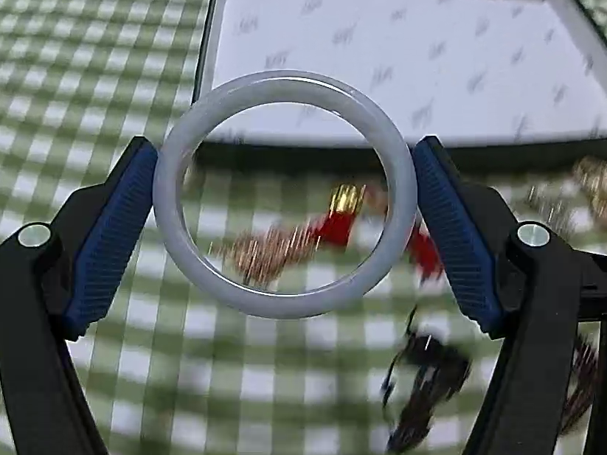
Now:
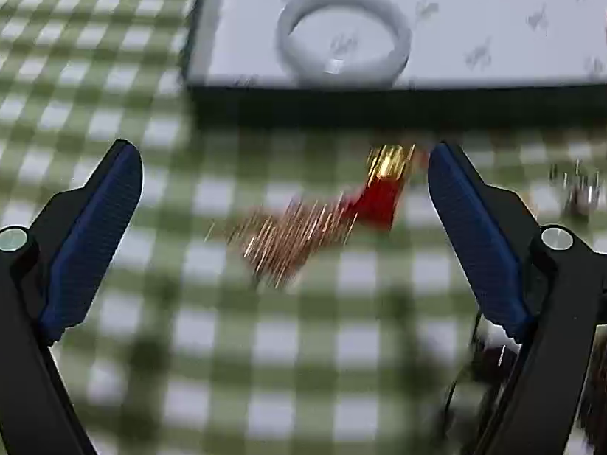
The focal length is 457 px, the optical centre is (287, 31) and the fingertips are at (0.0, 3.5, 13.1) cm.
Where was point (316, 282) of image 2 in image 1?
[290, 287]
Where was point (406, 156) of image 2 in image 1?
[358, 194]
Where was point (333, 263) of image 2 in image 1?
[302, 273]
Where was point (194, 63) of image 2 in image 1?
[195, 111]
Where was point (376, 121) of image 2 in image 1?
[337, 165]
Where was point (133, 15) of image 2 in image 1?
[140, 72]
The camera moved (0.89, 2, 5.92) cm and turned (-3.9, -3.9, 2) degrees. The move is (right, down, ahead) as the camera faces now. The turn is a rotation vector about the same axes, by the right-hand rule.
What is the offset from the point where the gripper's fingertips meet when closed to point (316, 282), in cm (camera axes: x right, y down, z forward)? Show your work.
In image 1: (290, 287)
Lens distortion: too large to triangulate
Estimated depth: about 15.0 cm
Right of the camera: about 1.1 cm
Down from the camera: about 9.3 cm
From the fingertips = (right, down, depth) - fingertips = (1.1, 9.3, 15.0) - (0.0, 3.5, 13.1) = (1.1, 5.8, 1.9) cm
If I closed now, would that point be between the fingertips? no
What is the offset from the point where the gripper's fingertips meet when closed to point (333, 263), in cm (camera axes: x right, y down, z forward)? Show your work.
In image 1: (302, 273)
Lens distortion: too large to triangulate
Estimated depth: about 15.5 cm
Right of the camera: about 1.7 cm
Down from the camera: about 8.7 cm
From the fingertips = (right, down, depth) - fingertips = (1.7, 8.7, 15.5) - (0.0, 3.5, 13.1) = (1.7, 5.2, 2.4) cm
If I closed now, would that point be between the fingertips? no
